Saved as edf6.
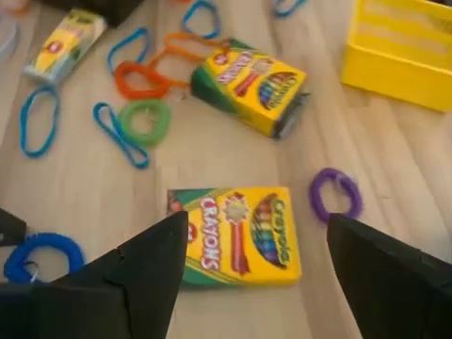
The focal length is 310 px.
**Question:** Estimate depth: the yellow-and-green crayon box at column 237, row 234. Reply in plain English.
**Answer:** The picture puts the yellow-and-green crayon box at column 237, row 234 at a depth of 8.9 in.

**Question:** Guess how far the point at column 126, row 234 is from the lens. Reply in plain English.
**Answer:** Measured from the camera, the point at column 126, row 234 is 9.7 in away.

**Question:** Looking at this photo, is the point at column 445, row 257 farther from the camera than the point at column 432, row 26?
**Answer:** no

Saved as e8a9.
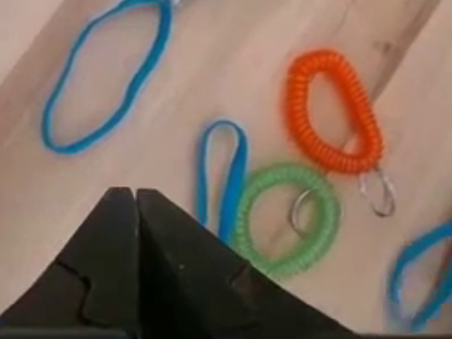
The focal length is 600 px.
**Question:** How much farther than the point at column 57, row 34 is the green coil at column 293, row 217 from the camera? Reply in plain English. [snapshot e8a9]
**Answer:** The offset in depth of the green coil at column 293, row 217 relative to the point at column 57, row 34 is 1.7 in.

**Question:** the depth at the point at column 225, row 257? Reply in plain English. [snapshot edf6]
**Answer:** The point at column 225, row 257 lies at roughly 8.6 in from the camera.

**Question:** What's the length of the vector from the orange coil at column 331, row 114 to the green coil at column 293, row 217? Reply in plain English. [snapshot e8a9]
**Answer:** The 3D distance between the orange coil at column 331, row 114 and the green coil at column 293, row 217 comes to 1.9 in.

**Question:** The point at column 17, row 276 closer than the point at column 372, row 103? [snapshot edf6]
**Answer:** yes

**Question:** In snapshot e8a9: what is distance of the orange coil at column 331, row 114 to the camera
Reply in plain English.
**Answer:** The orange coil at column 331, row 114 lies at roughly 11.0 in from the camera.

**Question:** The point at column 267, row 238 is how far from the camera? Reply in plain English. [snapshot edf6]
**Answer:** The camera's distance to the point at column 267, row 238 comes out to 9.0 in.

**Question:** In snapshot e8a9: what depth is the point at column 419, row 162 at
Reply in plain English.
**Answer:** The point at column 419, row 162 sits 11.7 in from the camera.

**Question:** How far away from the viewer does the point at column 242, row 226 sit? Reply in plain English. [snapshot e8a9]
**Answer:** The range from the camera to the point at column 242, row 226 is 10.5 in.

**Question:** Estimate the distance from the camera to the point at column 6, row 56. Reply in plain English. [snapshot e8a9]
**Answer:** The point at column 6, row 56 is at a depth of 8.9 in.

